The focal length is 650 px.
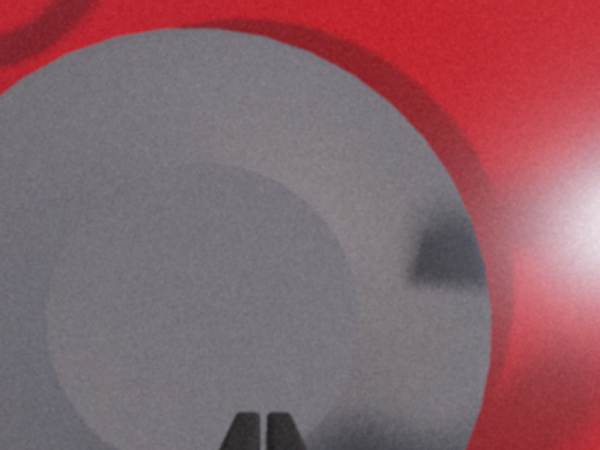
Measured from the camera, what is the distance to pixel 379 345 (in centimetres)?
18.8

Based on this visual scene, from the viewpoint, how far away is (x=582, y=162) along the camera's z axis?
223 mm

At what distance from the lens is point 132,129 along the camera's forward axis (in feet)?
0.598

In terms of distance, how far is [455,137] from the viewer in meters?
0.215

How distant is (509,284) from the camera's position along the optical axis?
0.683 ft

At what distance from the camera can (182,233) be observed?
0.185 m

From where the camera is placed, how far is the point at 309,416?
0.182 metres

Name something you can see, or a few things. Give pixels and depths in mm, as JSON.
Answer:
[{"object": "plate", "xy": [182, 306], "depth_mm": 181}]

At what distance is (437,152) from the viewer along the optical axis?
0.697 feet
